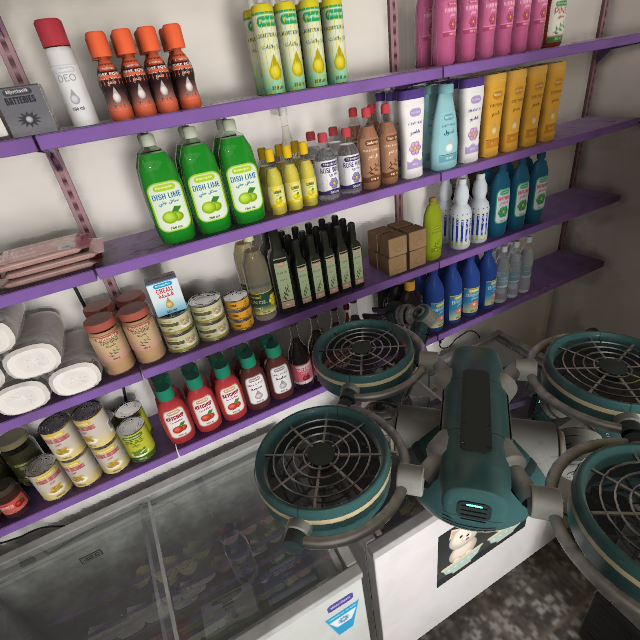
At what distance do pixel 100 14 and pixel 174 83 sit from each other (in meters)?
0.23

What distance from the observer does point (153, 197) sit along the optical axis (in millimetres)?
903

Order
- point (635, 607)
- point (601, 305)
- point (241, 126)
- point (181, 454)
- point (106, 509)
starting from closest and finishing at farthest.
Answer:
1. point (635, 607)
2. point (241, 126)
3. point (181, 454)
4. point (106, 509)
5. point (601, 305)

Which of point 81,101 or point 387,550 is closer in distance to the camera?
point 81,101

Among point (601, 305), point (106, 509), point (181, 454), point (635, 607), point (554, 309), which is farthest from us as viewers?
point (554, 309)

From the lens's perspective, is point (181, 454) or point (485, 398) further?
point (181, 454)

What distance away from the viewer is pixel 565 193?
5.795ft

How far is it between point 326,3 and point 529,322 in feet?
5.89

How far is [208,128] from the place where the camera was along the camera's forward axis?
3.541 feet

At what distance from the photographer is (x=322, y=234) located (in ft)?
3.76

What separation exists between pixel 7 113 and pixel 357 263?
0.86 meters

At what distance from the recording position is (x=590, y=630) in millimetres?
1529

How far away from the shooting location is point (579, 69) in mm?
1581

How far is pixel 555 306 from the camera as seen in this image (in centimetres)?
214.7

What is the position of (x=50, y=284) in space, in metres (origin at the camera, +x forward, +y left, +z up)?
(0.864, 0.570, 0.075)

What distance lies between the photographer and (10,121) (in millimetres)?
742

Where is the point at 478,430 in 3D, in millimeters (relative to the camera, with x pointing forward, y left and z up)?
(695, -269, -188)

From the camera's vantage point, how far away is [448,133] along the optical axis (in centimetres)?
118.4

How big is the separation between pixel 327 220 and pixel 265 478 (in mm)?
897

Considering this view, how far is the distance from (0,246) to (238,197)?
1.908ft

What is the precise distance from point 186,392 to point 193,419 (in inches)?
4.90

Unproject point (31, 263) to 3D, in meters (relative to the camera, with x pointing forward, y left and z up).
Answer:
(0.848, 0.598, 0.117)

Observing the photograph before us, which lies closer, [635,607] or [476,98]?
[635,607]
